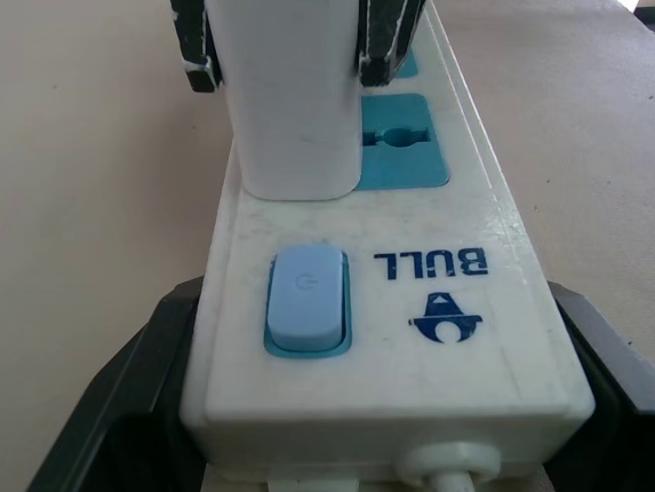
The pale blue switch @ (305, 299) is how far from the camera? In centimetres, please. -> 6.7
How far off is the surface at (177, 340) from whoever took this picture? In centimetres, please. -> 7.0
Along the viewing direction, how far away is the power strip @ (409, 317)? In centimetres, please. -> 6.8
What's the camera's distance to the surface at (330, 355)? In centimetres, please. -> 6.5
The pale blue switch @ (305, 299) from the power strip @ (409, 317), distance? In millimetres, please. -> 16
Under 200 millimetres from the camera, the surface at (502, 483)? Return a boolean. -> True
